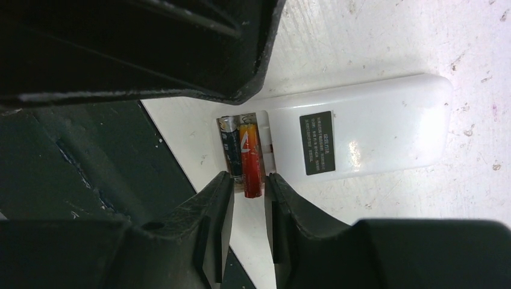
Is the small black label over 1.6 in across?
No
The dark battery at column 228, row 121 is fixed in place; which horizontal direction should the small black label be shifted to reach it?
Left
